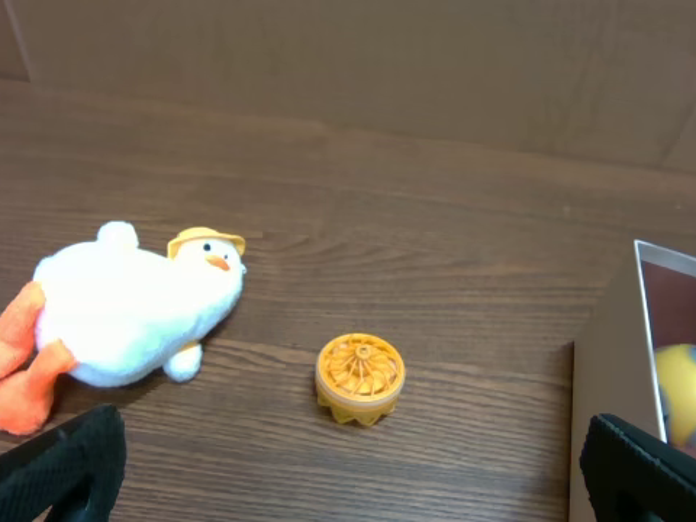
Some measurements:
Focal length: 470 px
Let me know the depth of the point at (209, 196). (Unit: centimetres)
43.7 cm.
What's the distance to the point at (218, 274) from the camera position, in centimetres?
29.8 cm.
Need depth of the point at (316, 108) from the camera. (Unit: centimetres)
58.6 cm.
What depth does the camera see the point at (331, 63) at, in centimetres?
55.2 cm.
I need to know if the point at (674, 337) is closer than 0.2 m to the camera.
Nope.
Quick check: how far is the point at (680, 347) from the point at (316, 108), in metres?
0.464 m.
